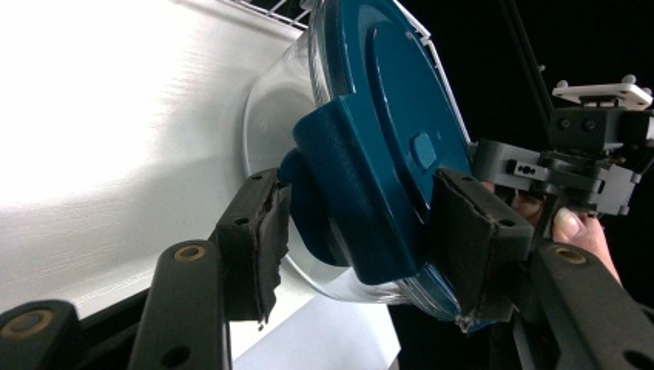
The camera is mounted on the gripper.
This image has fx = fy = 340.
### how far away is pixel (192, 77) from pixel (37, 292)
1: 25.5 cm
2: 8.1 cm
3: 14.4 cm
1

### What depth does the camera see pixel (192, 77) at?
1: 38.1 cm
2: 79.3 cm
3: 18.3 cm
1

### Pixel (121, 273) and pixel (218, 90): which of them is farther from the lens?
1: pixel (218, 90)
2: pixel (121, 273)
1

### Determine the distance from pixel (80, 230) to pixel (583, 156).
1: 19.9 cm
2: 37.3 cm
2

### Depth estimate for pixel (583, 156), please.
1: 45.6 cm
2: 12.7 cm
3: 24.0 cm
3

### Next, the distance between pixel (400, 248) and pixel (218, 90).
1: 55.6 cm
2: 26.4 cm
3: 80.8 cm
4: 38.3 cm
4

